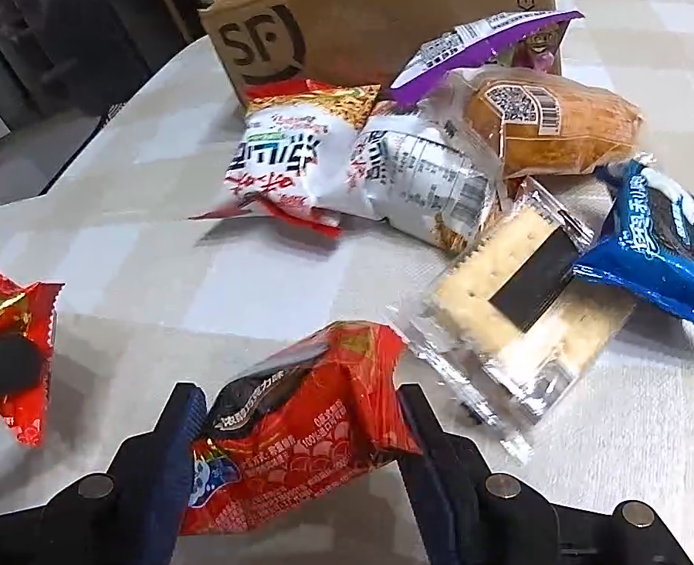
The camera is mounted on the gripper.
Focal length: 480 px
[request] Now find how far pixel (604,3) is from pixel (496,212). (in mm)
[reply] The straight-line distance between pixel (496,212) and pixel (604,3) is 335 millimetres.
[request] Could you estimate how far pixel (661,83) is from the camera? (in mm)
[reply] Measured from the camera, pixel (661,83) is 245 millimetres away.
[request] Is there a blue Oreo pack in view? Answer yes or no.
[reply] yes
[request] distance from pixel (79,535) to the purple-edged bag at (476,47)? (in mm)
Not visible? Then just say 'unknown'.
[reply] The Euclidean distance from pixel (79,535) to the purple-edged bag at (476,47) measures 206 millimetres.
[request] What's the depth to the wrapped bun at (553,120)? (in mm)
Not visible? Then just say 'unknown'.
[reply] Along the camera's viewing axis, the wrapped bun at (553,120) is 161 millimetres out.
